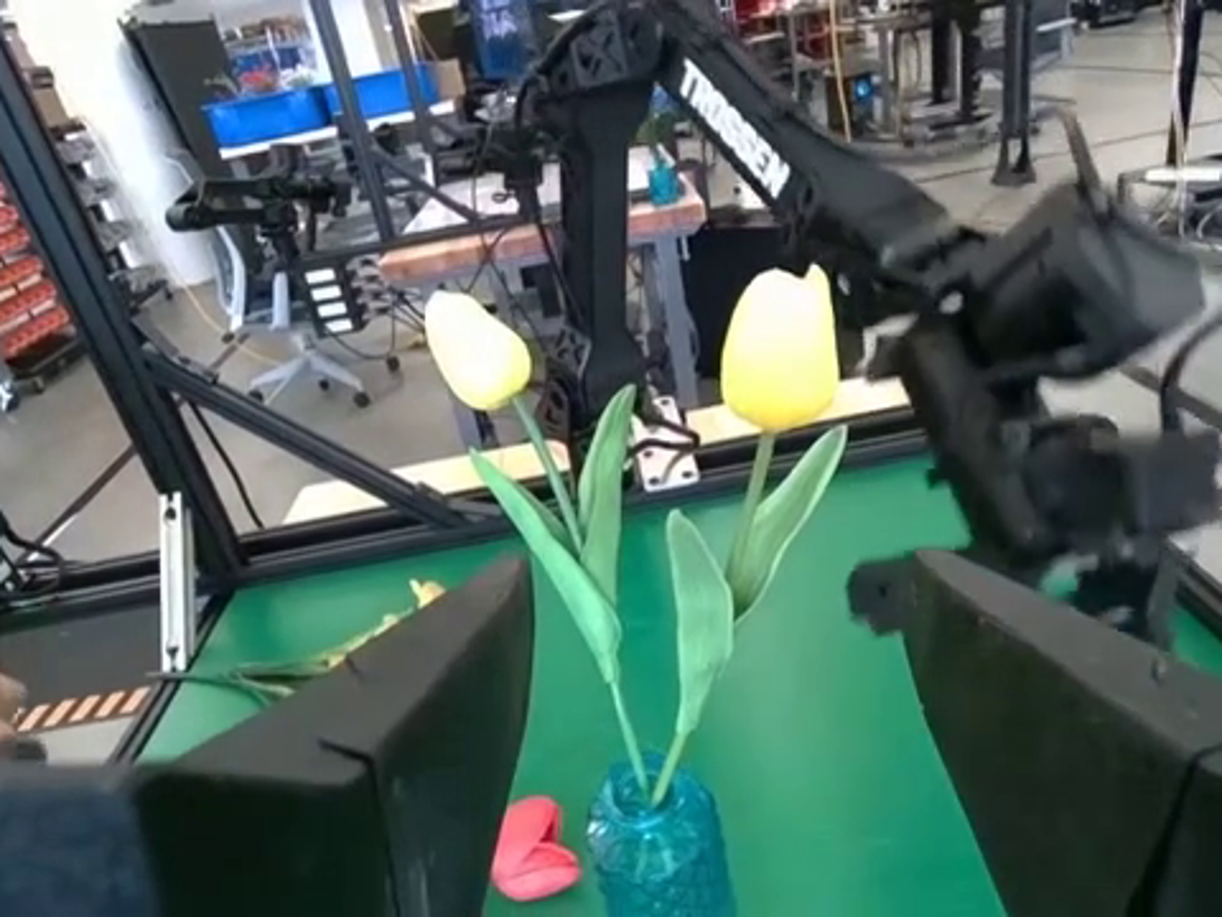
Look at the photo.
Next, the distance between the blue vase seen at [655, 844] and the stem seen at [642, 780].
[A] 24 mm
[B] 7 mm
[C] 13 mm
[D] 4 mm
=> A
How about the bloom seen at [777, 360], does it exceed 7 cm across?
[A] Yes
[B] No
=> B
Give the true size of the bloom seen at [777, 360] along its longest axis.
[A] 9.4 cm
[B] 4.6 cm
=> B
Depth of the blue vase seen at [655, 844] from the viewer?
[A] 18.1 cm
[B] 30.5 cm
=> B
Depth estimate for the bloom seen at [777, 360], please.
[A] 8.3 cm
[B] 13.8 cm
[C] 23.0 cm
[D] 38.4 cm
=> C
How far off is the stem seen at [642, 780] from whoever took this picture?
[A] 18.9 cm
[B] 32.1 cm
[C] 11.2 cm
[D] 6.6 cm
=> B
